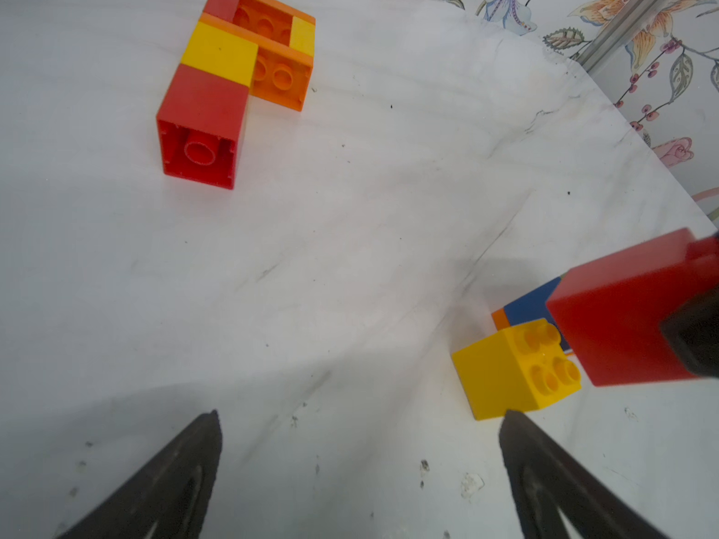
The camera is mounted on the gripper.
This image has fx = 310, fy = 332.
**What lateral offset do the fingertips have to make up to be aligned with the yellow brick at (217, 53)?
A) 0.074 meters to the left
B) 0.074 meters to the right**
A) 0.074 meters to the left

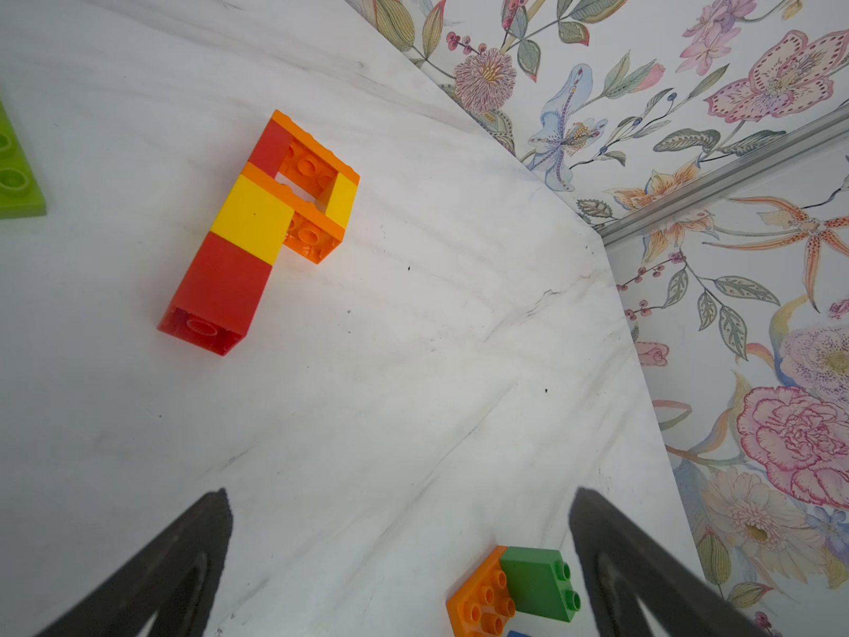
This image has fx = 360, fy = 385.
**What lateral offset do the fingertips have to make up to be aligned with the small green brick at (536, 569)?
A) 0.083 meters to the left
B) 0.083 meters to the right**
B) 0.083 meters to the right

